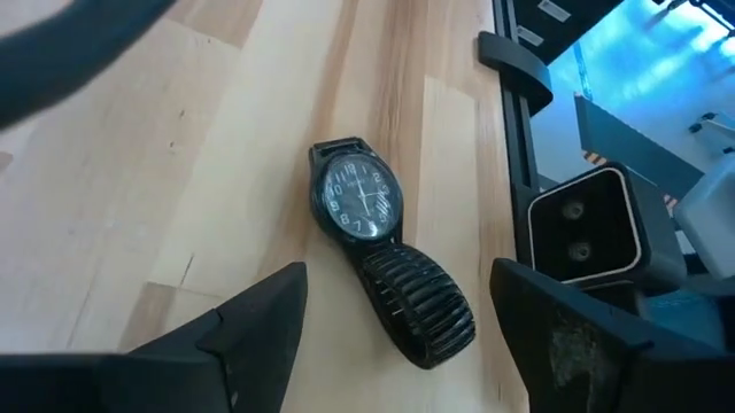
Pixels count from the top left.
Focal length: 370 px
What distance is the spot at (134,297) from the camera at, in cm? A rough figure will do. Say it as you would aloud.

Ten centimetres.

How far away from the viewer does the counter @ (138,205) sit, in cm? A rough figure will do. Say it as you would aloud.

Eleven centimetres.

Seen from the camera, which is farther off, the spot at (285,366) or the black wristwatch @ (385,262)?

The black wristwatch @ (385,262).

